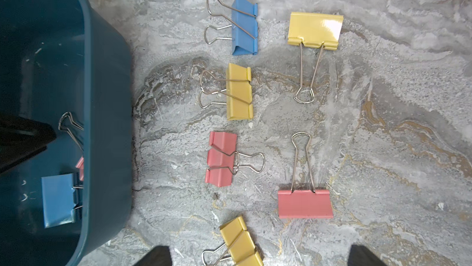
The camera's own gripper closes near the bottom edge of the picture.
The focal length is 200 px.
Relative to the fingertips, the closer of the yellow binder clip at pixel (238, 91) and the pink clip at pixel (300, 204) is the pink clip.
Right now, the blue clip at pixel (244, 44) is 0.181 m from the gripper tips.
